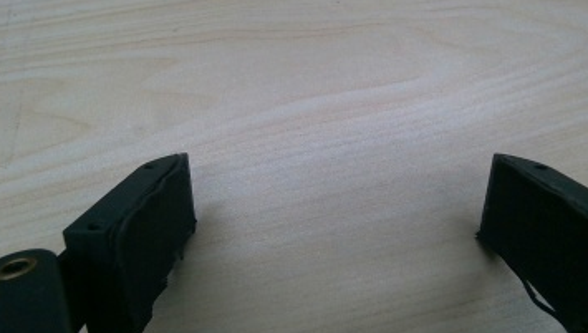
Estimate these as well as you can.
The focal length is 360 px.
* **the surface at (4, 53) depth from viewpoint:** 13.7 centimeters
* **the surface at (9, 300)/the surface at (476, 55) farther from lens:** the surface at (476, 55)
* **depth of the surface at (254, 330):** 9.2 centimeters
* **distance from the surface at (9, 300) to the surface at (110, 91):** 8.9 centimeters
